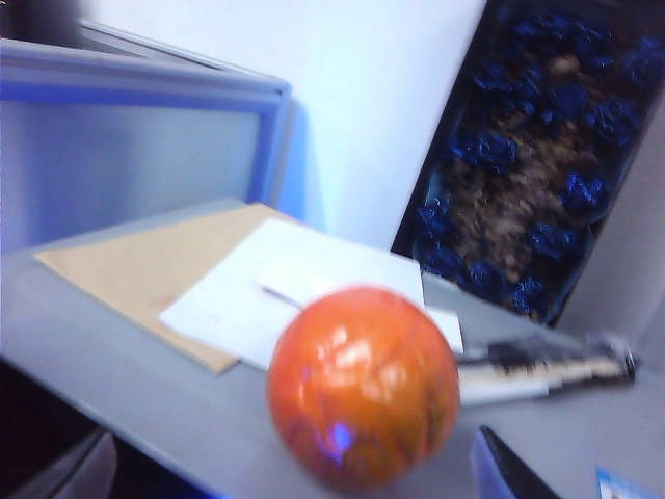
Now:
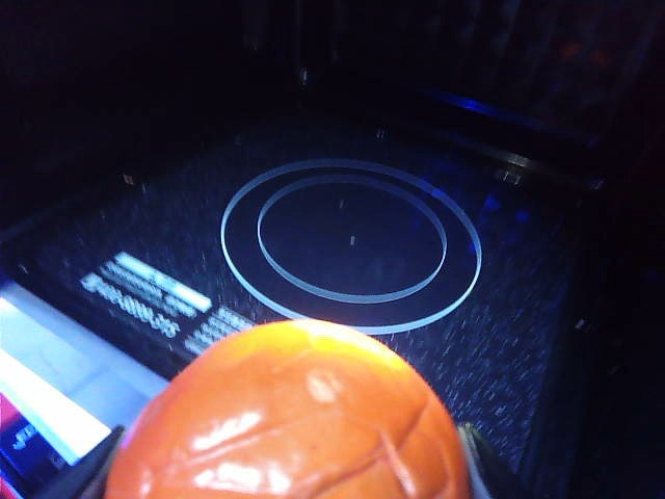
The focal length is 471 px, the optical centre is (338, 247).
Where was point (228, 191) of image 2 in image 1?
out of view
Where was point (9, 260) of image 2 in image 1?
out of view
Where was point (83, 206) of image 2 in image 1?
out of view
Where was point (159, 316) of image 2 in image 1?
out of view
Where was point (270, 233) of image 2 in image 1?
out of view
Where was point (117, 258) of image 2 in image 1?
out of view
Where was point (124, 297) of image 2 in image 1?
out of view
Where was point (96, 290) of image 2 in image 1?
out of view
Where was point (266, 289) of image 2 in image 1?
out of view
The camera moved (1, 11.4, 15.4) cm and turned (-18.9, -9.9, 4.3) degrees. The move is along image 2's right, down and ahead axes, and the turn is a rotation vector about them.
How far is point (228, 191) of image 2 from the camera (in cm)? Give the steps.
Match in image 1: out of view, so can't triangulate
Depth by eye ≈ 31.5 cm
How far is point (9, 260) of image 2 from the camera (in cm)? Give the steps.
Match in image 1: out of view, so can't triangulate
Depth by eye ≈ 25.1 cm
